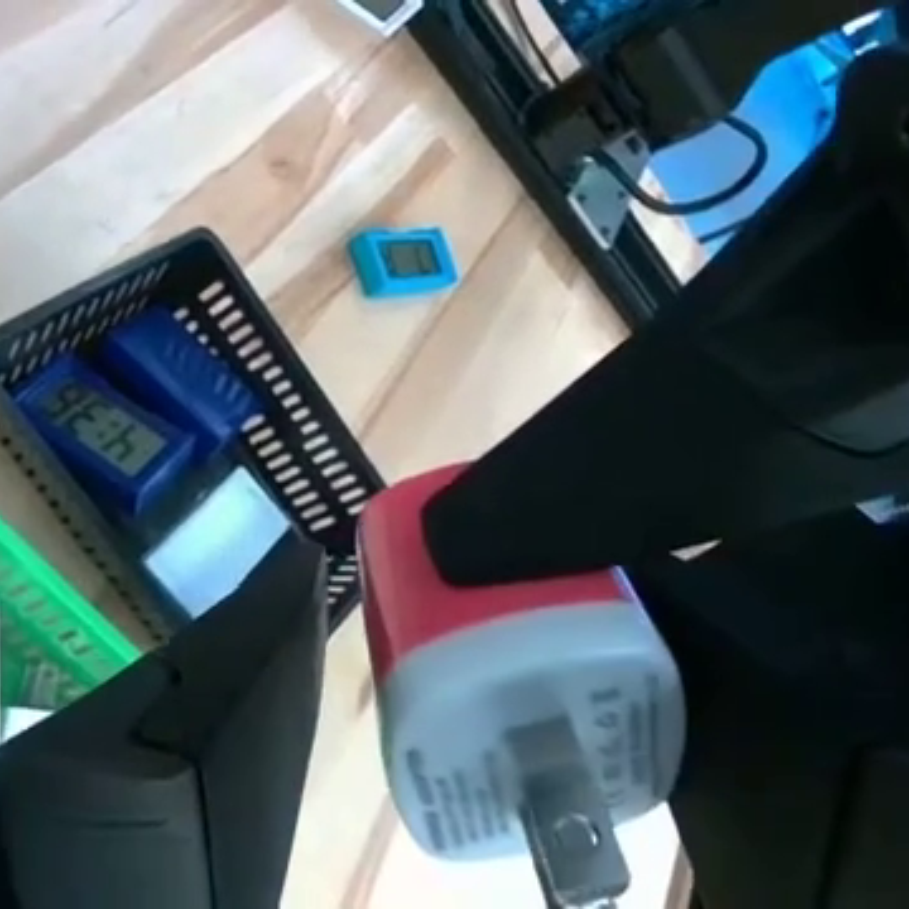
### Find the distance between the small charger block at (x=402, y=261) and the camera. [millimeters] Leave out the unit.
460

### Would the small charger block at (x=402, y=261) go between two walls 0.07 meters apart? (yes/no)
Yes

